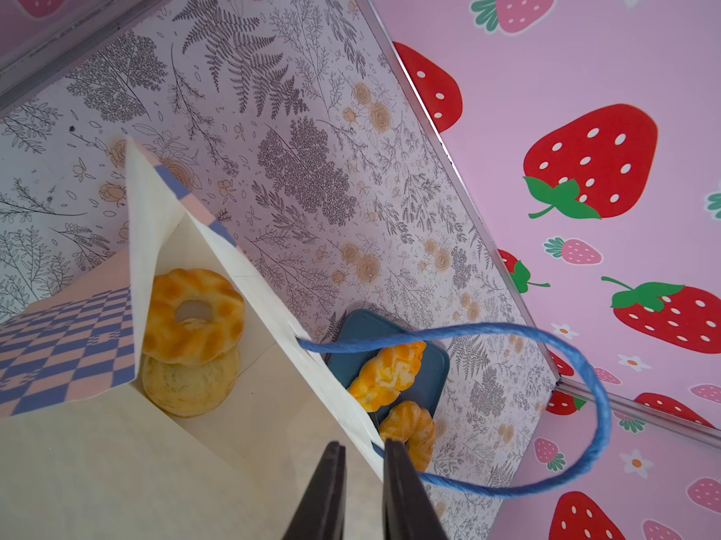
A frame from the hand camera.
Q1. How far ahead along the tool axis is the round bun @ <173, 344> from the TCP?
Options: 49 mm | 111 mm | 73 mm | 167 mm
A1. 167 mm

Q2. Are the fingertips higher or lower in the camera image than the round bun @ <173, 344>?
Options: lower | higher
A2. lower

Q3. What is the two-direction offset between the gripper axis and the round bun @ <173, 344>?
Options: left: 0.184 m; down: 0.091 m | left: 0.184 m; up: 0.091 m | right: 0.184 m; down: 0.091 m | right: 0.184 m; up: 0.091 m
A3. left: 0.184 m; down: 0.091 m

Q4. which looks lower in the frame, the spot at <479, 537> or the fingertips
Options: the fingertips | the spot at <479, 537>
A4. the spot at <479, 537>

